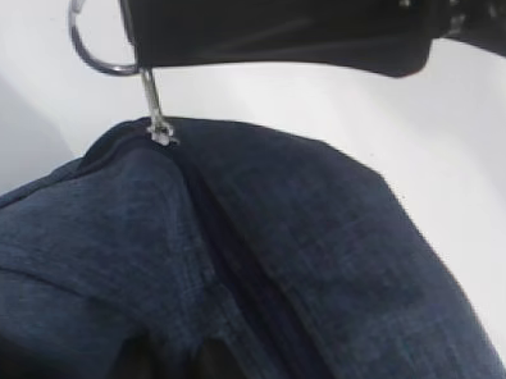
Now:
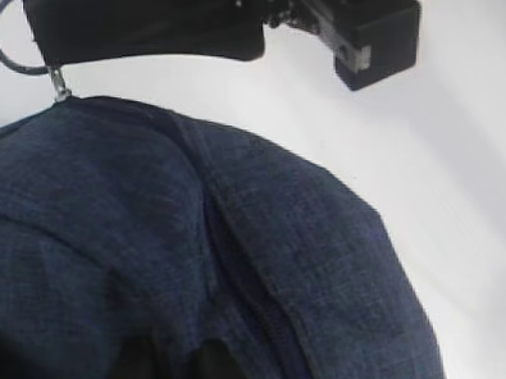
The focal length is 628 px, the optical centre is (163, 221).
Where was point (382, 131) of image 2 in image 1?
[434, 149]
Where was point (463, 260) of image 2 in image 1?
out of view
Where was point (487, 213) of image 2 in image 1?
out of view
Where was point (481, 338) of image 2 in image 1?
out of view
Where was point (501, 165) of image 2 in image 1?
out of view
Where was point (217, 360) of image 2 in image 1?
on the gripper
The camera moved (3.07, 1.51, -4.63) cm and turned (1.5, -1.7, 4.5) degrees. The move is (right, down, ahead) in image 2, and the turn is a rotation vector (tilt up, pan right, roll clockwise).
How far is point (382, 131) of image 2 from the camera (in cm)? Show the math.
Same point in image 1: (434, 149)
Lens distortion: small
Corrected for the turn = (434, 149) rotated by (-1.5, 1.7, -4.5) degrees = (450, 143)
Shift in x = 450 - 382 = 68 px
Pixels from centre = 450 - 163 = 287 px
Depth = (focal length × move right - pixels from centre × move ahead) / shift = (628 × 3.07 - 287 × (-4.63)) / 68 = (1927.96 - (-1328.81)) / 68 = 3256.77 / 68 = 47.9 cm
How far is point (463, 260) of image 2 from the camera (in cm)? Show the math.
Same point in image 1: out of view, so can't triangulate
Depth by eye ≈ 47.6 cm
